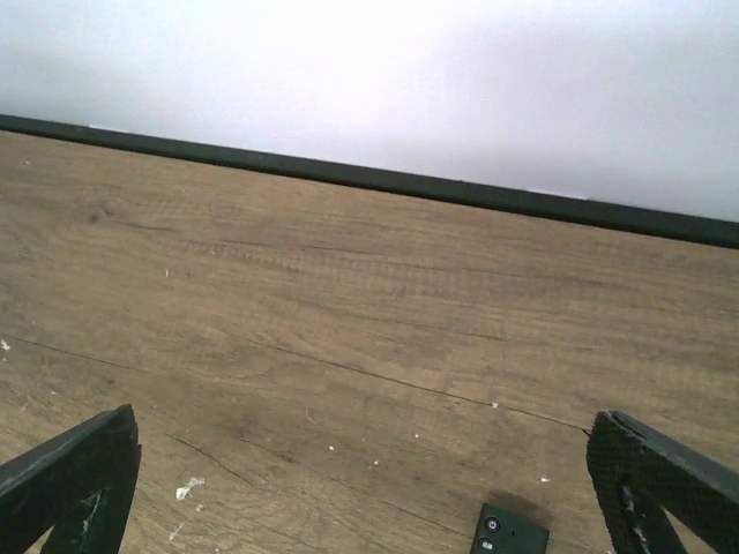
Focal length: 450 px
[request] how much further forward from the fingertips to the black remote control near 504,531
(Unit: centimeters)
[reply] The black remote control near 504,531 is 10.5 cm ahead.
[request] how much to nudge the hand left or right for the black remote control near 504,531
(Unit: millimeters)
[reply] Close to 78 mm right.
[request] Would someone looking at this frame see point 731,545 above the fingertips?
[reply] No.
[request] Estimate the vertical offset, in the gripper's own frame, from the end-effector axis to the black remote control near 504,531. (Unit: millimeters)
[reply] Go 176 mm down.
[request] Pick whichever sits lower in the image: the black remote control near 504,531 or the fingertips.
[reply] In the image, the black remote control near 504,531 appears lower than the fingertips.
